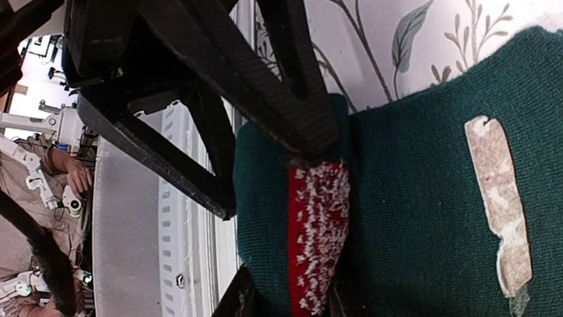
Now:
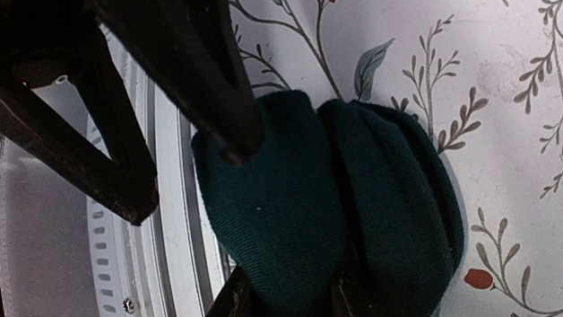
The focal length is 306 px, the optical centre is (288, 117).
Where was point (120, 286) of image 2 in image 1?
[177, 262]
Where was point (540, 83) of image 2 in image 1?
out of view
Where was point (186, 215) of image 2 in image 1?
hidden
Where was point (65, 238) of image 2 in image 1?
[141, 216]
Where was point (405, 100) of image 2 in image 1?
[447, 68]
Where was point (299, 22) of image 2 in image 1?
out of view
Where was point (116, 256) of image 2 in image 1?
[177, 233]
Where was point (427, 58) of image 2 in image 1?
[472, 17]
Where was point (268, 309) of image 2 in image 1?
moved
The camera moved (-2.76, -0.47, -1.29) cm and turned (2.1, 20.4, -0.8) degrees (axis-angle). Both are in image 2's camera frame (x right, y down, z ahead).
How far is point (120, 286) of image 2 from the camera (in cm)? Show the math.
Same point in image 1: (177, 262)
Lens distortion: too large to triangulate
Estimated depth: about 15.4 cm
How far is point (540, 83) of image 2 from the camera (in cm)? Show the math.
Same point in image 1: out of view, so can't triangulate
Estimated depth: about 8.6 cm
